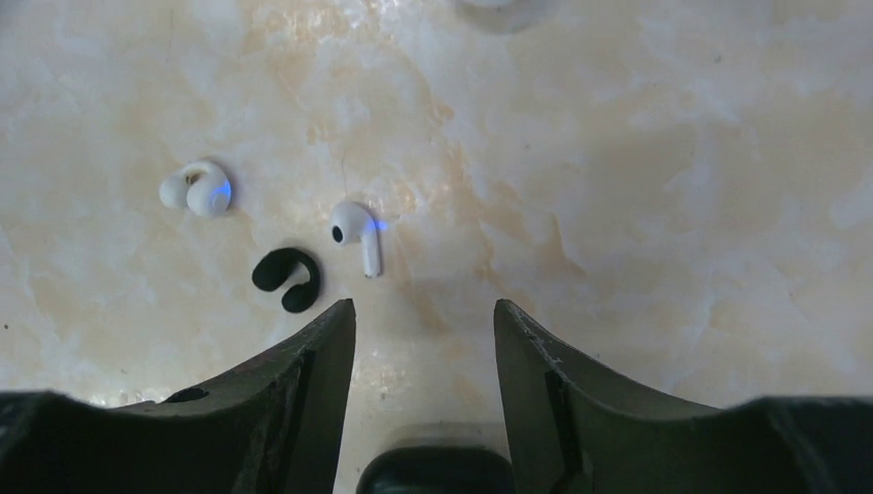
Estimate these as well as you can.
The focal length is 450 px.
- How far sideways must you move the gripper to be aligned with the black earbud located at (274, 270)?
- 61 mm left
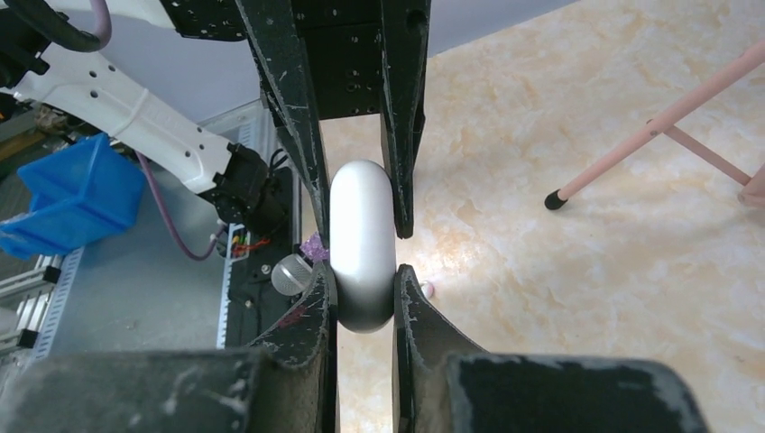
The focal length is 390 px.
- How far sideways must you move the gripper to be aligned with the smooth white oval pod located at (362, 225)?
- 3 mm left
